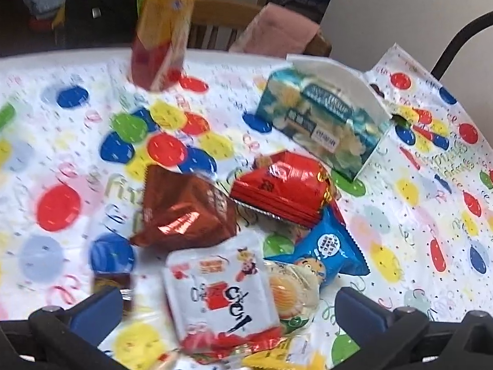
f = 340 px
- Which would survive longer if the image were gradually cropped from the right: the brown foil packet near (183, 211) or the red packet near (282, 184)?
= the brown foil packet
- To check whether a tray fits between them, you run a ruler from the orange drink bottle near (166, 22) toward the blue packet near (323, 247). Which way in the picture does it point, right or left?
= right
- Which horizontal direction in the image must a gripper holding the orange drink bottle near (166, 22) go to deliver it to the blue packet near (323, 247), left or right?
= right
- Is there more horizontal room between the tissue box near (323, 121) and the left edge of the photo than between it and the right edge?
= yes
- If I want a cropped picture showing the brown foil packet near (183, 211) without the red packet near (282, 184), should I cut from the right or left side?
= right
